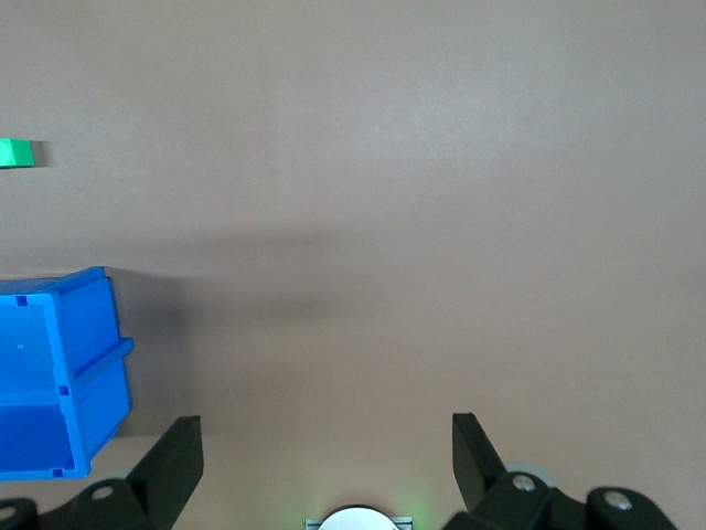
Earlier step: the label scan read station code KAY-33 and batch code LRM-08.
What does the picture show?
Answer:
A blue plastic bin and a small green block sit at the left of a plain greyish surface, with black gripper fingers at the bottom edge.
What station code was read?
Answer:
The station code was KAY-33.
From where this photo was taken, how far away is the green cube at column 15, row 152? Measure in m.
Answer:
0.568
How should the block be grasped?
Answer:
Gently, by two opposite sides.
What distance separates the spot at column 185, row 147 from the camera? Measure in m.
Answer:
0.595
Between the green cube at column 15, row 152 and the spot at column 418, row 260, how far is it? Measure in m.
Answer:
0.569
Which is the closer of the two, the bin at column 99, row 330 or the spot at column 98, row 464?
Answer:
bin at column 99, row 330
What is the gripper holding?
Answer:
The gripper isn't holding anything.
